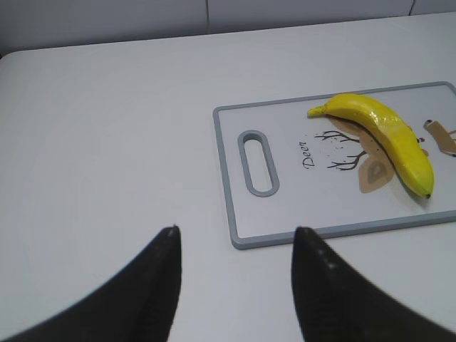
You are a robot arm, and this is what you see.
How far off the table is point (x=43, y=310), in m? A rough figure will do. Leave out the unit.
0.00
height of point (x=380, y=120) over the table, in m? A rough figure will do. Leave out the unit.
0.03
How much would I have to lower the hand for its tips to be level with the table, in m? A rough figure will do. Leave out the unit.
0.23
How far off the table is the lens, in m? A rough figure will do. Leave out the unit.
0.34
